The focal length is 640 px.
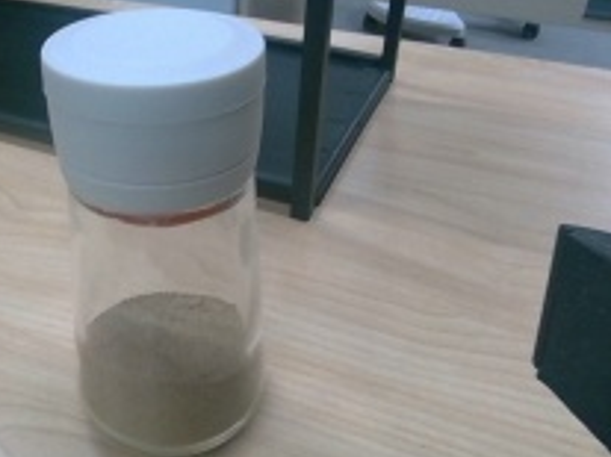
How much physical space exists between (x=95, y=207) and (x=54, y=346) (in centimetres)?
12.4

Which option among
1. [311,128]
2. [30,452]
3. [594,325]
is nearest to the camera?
[594,325]

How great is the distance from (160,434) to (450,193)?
0.243m

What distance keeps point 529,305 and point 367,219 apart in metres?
0.092

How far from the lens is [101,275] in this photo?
0.598ft

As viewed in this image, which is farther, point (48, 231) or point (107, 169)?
point (48, 231)

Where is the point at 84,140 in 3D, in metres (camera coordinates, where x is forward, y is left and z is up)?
(0.152, 0.055, 0.022)

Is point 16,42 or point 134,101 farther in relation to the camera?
point 16,42

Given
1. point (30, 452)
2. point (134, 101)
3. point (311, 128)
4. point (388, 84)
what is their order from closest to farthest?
point (134, 101), point (30, 452), point (311, 128), point (388, 84)

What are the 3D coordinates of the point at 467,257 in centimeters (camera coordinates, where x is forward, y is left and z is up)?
(34.5, -8.0, -1.5)

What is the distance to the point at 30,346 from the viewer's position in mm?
263

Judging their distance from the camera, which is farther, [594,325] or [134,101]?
[134,101]

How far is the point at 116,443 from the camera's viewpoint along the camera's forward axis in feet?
0.756

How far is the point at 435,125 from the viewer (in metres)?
0.465

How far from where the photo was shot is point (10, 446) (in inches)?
8.78

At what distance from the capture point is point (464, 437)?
25.3 cm

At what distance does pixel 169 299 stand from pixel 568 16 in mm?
1573

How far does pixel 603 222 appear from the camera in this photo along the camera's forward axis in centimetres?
38.5

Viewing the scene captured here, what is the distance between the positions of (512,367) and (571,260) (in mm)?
203

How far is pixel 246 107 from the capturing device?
6.24 inches

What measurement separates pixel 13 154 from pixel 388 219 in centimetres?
23.9

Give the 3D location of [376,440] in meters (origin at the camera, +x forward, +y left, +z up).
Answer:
(0.247, -0.025, -0.078)

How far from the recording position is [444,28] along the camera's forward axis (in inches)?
87.07
